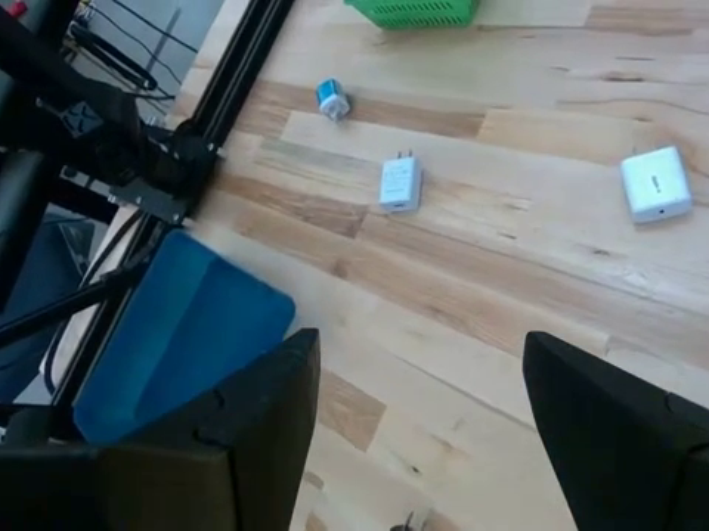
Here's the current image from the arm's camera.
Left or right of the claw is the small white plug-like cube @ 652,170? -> right
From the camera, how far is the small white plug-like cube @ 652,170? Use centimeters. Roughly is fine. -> 35
